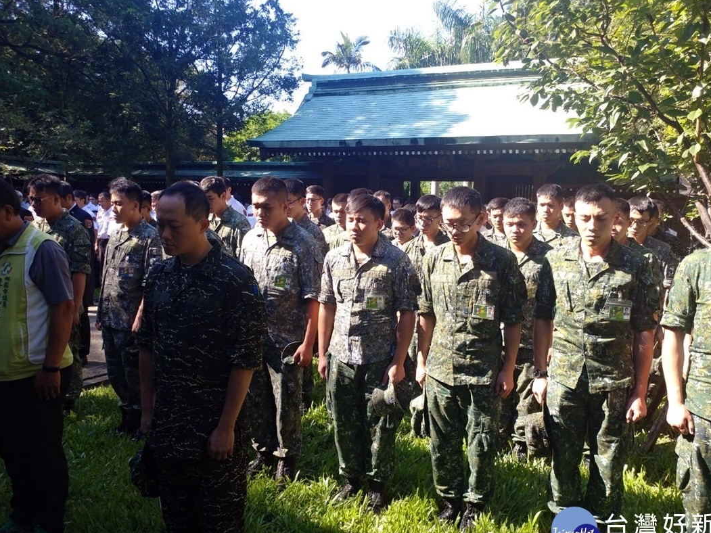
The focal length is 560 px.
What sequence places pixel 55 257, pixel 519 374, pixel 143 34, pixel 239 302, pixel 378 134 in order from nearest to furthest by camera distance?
pixel 239 302 → pixel 55 257 → pixel 519 374 → pixel 378 134 → pixel 143 34

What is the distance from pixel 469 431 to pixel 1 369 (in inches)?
102

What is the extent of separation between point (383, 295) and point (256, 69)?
16.4m

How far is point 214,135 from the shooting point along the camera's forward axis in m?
19.8

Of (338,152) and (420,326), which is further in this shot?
(338,152)

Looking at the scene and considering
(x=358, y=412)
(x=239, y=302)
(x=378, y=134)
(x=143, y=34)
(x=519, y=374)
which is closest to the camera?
(x=239, y=302)

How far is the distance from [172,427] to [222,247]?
81 cm

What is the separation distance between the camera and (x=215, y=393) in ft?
7.82

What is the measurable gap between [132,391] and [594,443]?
3.36 meters

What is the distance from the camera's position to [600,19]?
3820 millimetres

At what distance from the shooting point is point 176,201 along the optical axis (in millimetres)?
2308

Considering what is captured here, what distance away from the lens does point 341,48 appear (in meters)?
35.9

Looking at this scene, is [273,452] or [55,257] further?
[273,452]

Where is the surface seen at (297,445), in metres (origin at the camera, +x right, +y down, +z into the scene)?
(-0.40, 1.23, 3.84)

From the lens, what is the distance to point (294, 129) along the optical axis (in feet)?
48.1

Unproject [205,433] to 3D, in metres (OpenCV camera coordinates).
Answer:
(-0.64, 0.70, 2.36)

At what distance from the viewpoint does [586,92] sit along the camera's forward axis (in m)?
4.22

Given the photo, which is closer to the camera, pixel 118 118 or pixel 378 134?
pixel 378 134

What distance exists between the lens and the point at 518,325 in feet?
10.8

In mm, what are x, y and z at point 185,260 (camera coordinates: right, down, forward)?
(-740, -25, 2426)

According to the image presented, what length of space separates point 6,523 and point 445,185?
129 ft

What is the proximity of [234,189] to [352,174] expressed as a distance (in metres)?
4.79

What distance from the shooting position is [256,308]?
7.80ft
